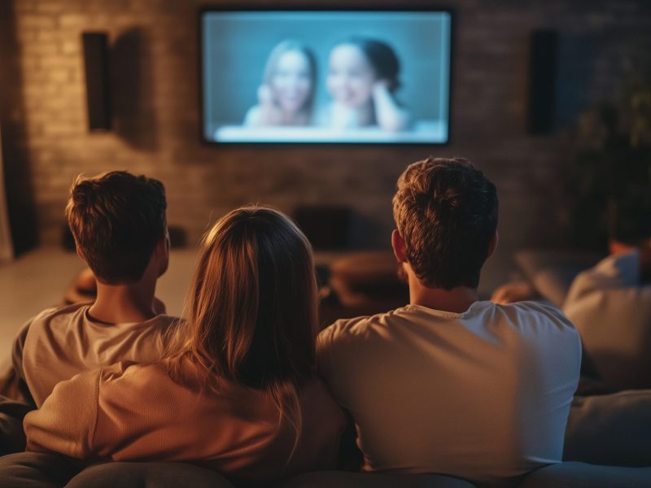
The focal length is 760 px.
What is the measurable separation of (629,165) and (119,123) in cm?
399

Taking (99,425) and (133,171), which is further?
(133,171)

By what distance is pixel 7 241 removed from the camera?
594 centimetres

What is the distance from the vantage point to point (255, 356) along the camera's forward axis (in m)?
1.31

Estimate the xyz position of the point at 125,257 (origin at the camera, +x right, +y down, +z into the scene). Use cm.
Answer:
(-43, 3, 165)

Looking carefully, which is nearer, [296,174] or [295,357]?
[295,357]

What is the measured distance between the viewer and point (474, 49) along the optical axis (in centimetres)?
615

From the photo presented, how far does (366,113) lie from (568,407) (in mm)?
4976

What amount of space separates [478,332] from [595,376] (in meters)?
0.88

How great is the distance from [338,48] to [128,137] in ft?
6.16

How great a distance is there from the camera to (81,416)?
1.27 meters

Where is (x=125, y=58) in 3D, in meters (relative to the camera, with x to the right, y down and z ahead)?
(-1.61, -1.50, 6.17)

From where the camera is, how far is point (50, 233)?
647 cm

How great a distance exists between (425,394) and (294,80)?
514 centimetres

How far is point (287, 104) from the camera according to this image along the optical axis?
20.5 ft

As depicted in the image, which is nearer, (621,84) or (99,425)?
(99,425)

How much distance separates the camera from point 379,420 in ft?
4.67

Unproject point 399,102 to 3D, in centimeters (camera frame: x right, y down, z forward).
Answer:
(61, -115, 625)

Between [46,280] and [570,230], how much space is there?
13.7 ft

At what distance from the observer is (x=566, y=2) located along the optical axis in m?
6.05

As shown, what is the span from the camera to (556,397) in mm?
1425
